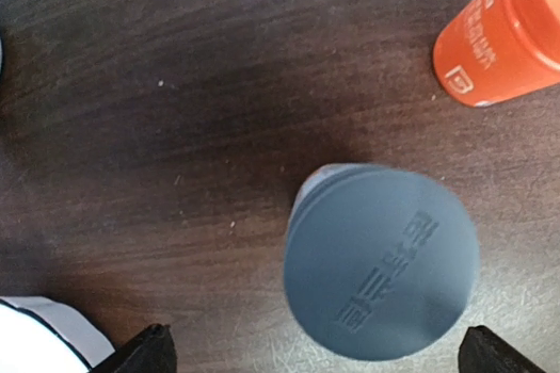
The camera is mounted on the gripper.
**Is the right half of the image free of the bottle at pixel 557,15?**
No

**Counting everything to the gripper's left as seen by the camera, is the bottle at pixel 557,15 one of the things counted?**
No

